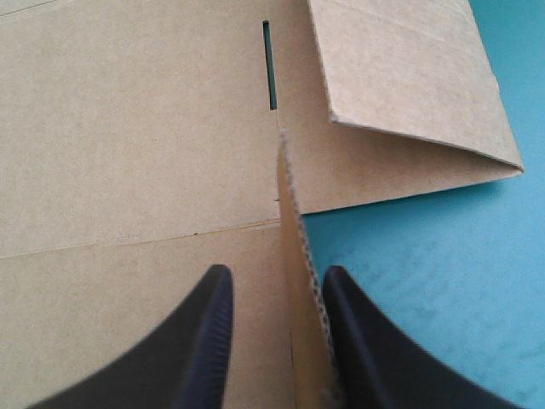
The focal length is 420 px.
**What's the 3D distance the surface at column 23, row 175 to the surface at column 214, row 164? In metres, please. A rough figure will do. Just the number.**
0.11

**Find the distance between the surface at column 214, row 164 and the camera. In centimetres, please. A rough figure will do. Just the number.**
22

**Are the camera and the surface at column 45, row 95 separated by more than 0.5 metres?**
No

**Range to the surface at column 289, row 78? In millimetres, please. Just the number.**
226

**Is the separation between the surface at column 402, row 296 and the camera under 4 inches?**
No

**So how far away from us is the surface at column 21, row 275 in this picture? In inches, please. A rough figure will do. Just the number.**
9

